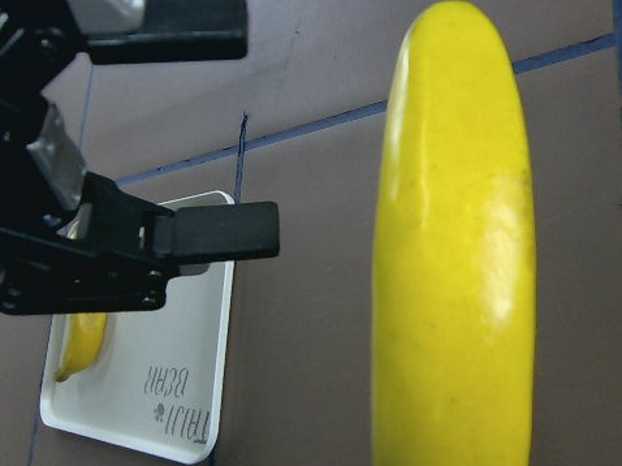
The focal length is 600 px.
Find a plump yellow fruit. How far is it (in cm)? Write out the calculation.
Pixel: (456, 232)
Edges: (374, 252), (534, 254)
Size in the image = √((534 - 374)² + (254 - 252)²) = 160 px
Physical size ≈ 3.3 cm
Depth = focal length × physical size / size in the image = 600 × 3.3 / 160 = 12.4 cm
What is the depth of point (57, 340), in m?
0.804
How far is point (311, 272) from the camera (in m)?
0.533
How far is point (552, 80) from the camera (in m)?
0.420
